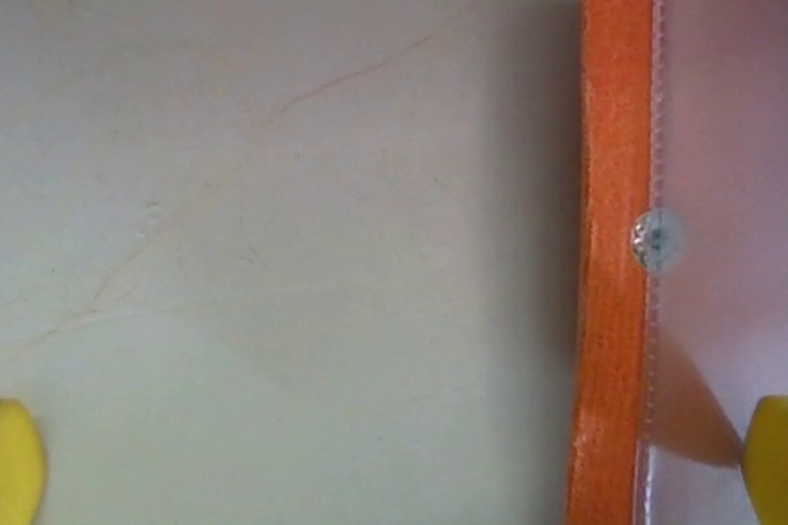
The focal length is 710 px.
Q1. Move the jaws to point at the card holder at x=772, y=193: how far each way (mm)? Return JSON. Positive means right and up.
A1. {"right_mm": 53, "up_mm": 27}

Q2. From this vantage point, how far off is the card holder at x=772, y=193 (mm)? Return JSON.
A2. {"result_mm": 96}

